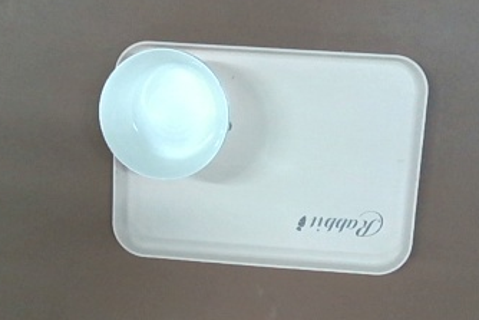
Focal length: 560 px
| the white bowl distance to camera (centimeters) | 54 |
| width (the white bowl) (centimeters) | 12 |
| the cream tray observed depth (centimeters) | 55 |
